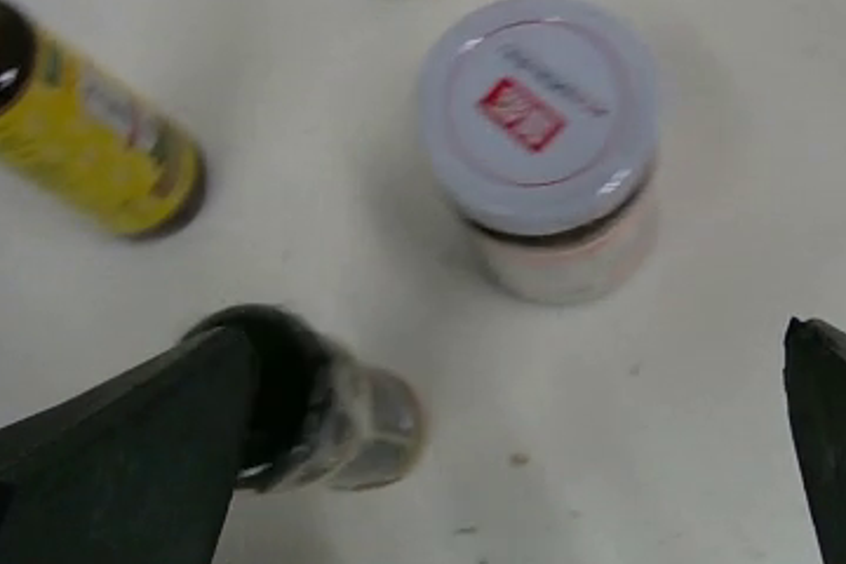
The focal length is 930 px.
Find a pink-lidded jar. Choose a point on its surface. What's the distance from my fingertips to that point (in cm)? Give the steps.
Where the fingertips would meet: at (517, 345), depth: about 14.9 cm
Pink-lidded jar: at (536, 90), depth: about 22.8 cm
Forward = object depth - fingertip depth = 22.8 - 14.9 = 7.9 cm
Right of the fingertips: about 0.2 cm
Down from the fingertips: about -5.2 cm
Distance = sqrt(forward^2 + right^2 + down^2) = sqrt(7.9^2 + 0.2^2 + (-5.2)^2) = 9.5 cm
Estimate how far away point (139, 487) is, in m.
0.108
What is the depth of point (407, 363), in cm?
30.6
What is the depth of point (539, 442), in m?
0.295
